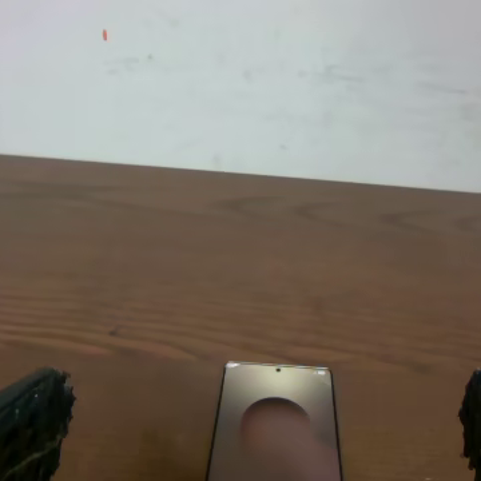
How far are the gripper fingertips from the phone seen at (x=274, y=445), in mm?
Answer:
I'd put it at 196 mm.
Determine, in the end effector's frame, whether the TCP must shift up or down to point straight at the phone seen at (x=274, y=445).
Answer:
It's down.
